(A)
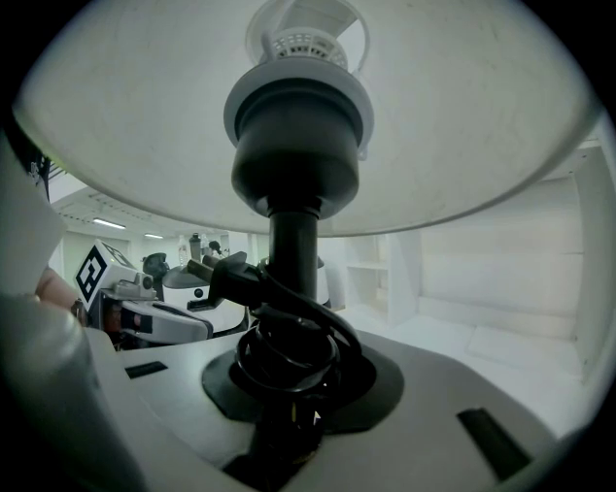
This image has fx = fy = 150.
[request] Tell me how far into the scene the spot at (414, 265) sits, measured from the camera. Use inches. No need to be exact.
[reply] ~23 inches
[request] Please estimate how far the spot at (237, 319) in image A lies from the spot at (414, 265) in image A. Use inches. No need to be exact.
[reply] ~41 inches
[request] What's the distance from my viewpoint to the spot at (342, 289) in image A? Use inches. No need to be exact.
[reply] ~44 inches
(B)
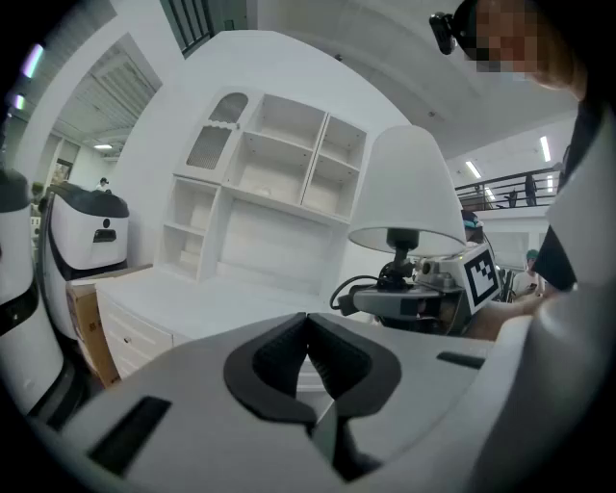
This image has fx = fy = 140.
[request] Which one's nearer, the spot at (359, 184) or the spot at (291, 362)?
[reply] The spot at (291, 362)
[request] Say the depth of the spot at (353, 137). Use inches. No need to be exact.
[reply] ~34 inches
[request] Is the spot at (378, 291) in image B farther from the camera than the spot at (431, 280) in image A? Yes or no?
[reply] No
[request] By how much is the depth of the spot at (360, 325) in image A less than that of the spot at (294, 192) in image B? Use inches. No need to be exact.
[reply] 14 inches
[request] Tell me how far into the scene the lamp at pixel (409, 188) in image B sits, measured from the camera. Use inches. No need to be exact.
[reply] ~5 inches
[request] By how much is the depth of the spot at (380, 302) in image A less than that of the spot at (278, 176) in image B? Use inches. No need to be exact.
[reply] 6 inches
